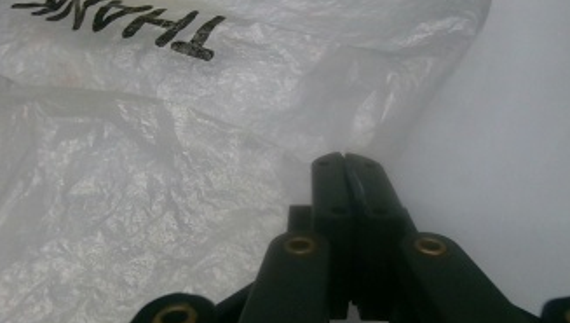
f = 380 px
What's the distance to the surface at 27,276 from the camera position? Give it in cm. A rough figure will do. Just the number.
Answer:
12
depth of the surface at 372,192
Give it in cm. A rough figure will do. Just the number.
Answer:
9
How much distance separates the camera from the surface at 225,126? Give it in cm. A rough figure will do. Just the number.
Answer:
15
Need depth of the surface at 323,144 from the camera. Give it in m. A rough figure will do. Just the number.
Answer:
0.14
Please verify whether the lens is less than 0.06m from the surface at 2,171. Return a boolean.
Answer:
false
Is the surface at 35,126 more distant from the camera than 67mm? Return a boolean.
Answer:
true
